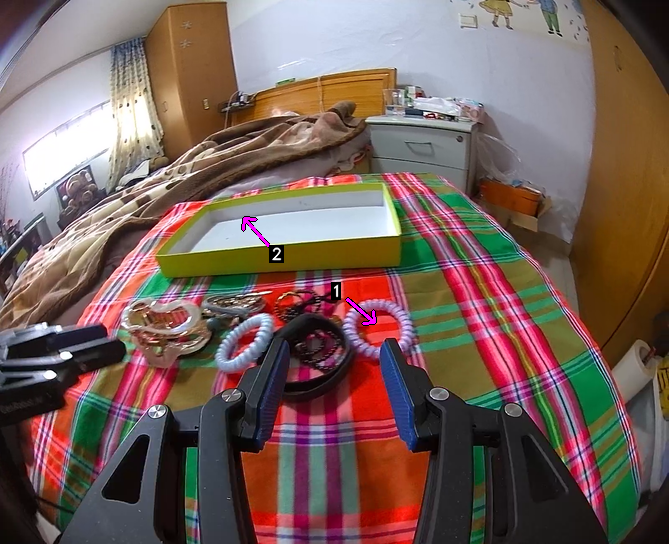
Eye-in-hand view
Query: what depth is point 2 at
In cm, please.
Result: 37.3
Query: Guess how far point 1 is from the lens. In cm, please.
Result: 19.4
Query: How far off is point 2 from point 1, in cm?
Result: 27.6
